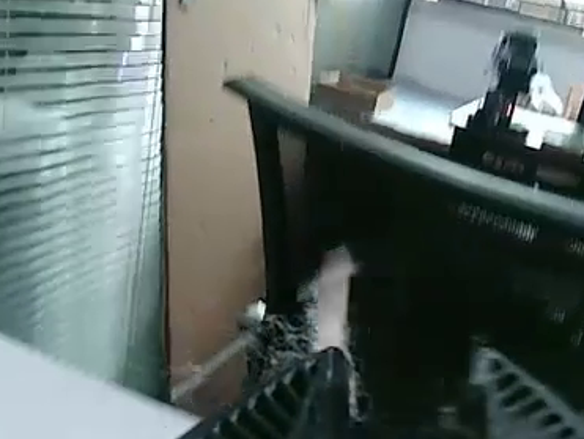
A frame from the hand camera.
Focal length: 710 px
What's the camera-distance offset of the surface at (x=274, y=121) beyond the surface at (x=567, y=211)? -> 141 mm
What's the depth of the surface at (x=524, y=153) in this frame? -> 1169 mm
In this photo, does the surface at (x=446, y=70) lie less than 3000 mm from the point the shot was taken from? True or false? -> true
